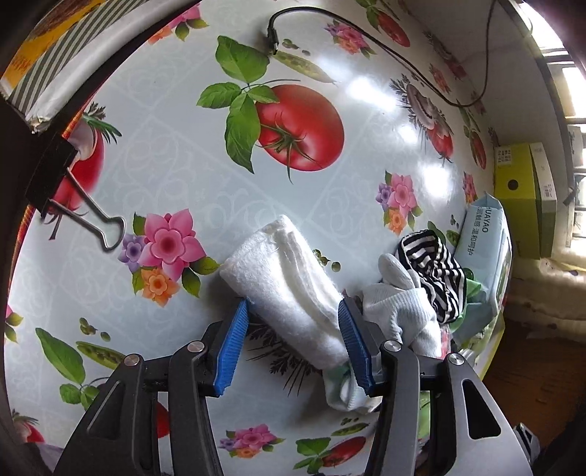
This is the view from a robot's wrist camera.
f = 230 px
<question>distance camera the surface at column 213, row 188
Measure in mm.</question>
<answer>approx. 122 mm</answer>
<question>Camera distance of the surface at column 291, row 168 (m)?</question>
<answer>approx. 0.139 m</answer>
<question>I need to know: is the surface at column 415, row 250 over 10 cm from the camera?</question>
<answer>yes</answer>
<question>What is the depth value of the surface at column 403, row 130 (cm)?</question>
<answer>approx. 17.6 cm</answer>
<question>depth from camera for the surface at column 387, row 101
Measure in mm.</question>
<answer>approx. 167 mm</answer>
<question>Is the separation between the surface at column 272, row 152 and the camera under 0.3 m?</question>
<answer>yes</answer>
